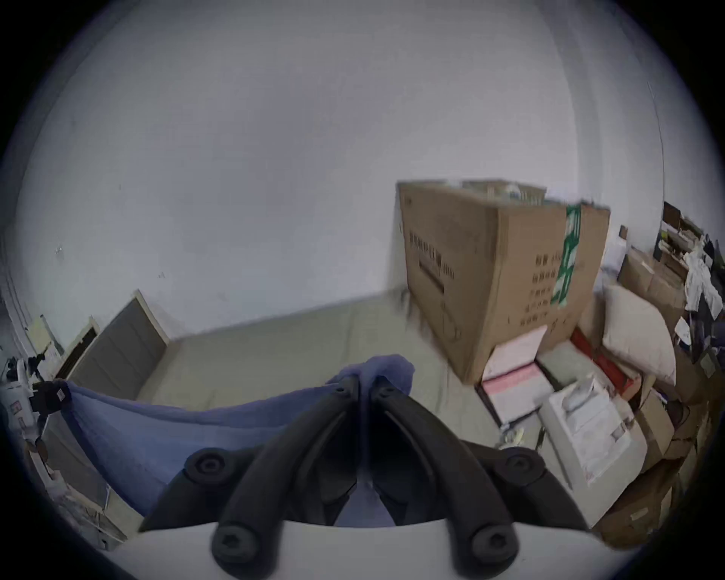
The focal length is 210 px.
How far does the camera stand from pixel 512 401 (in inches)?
17.94

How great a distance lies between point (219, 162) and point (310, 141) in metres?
0.388

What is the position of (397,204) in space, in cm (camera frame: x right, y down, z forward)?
(14.8, -36.2, 85.6)

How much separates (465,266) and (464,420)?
0.409m

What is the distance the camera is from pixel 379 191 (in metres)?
0.817

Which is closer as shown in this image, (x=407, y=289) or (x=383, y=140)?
(x=383, y=140)

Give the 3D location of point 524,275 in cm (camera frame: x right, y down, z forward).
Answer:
(35.9, -3.3, 38.9)

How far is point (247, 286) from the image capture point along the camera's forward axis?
0.934 metres

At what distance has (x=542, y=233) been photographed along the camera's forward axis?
34.4 cm

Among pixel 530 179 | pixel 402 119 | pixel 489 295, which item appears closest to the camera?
pixel 489 295

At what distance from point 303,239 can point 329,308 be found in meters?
0.360

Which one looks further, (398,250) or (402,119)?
(398,250)

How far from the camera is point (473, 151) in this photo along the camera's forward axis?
29.61 inches

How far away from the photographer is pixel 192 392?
0.653m

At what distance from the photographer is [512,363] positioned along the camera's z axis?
1.750 feet

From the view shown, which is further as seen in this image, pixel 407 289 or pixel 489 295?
pixel 407 289

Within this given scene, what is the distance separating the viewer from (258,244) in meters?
0.848

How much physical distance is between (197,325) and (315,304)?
2.406 feet

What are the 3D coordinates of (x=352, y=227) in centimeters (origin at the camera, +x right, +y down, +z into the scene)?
(-4.4, -26.3, 87.9)

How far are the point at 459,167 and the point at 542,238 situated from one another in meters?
0.619

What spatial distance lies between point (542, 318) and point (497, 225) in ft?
1.135

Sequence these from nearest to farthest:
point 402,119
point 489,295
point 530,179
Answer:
point 489,295
point 402,119
point 530,179

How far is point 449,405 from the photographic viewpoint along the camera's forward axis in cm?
51.7
